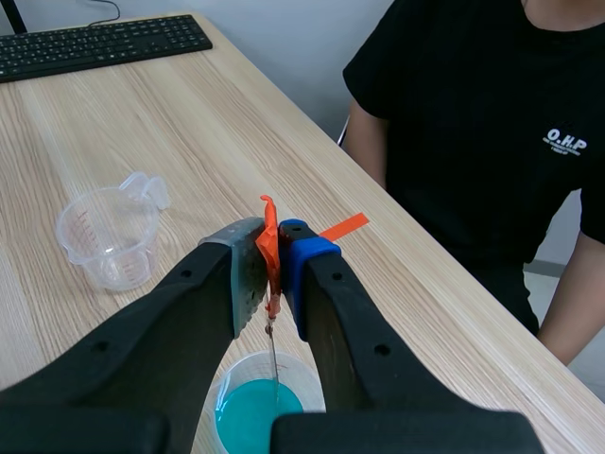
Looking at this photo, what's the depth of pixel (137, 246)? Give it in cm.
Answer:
36.3 centimeters.
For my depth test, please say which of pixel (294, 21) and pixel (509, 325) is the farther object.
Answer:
Pixel (294, 21).
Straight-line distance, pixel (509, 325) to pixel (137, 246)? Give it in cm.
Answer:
45.1 centimeters.
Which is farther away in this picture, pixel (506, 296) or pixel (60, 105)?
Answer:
Pixel (506, 296).
